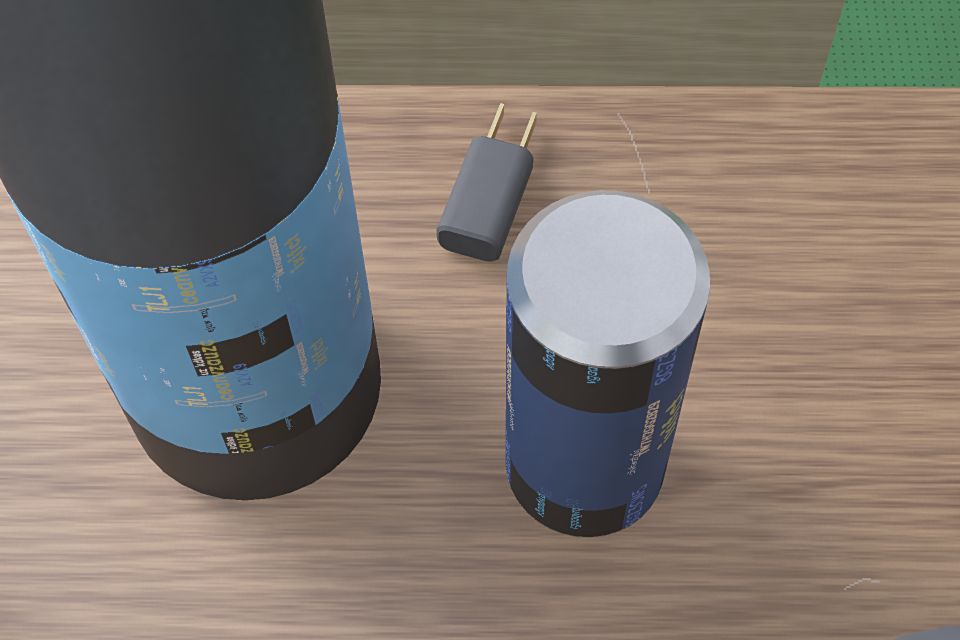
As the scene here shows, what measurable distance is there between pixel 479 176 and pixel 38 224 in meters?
0.21

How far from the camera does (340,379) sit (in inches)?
18.49

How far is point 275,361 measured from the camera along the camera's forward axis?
0.43 metres

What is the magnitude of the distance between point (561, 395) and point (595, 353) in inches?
1.03

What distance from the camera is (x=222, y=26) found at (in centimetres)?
30.8

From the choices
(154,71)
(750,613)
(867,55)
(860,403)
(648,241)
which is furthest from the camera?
(867,55)

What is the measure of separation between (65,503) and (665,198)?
0.24m

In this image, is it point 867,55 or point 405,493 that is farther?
point 867,55

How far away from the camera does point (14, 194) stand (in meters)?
0.37

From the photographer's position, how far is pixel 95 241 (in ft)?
1.19

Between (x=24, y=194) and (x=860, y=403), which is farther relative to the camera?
(x=860, y=403)

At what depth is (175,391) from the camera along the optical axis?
435mm

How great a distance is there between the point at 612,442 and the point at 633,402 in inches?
0.99

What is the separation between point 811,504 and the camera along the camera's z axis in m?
0.51

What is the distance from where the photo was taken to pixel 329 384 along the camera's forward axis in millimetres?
464

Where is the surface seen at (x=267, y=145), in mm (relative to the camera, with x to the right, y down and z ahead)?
(-49, -40, 350)

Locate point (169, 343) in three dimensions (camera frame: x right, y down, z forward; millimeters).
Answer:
(-83, 6, 407)
